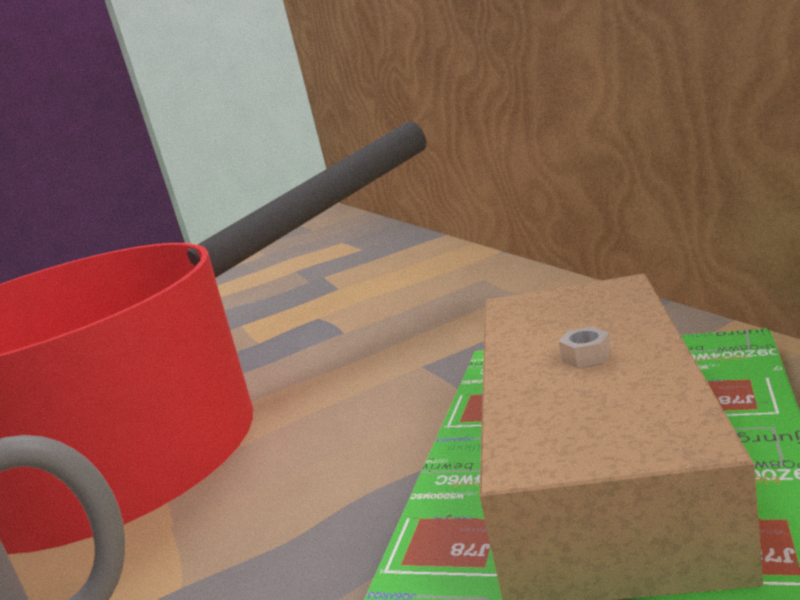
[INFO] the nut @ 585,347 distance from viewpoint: 27 centimetres
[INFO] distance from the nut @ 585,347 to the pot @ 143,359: 20 centimetres
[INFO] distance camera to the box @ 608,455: 22 centimetres
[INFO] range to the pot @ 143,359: 34 centimetres
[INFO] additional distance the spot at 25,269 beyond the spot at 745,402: 289 centimetres
